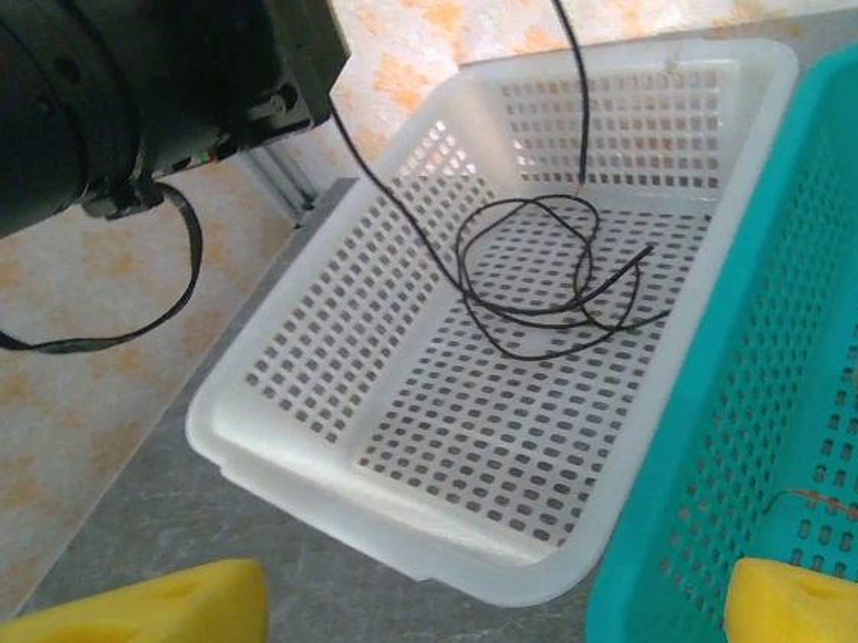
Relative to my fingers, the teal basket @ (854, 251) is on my right.
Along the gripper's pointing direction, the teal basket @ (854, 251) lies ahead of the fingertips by two hundred eighty-three millimetres.
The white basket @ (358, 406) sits three hundred forty-four millimetres from the gripper's fingertips.
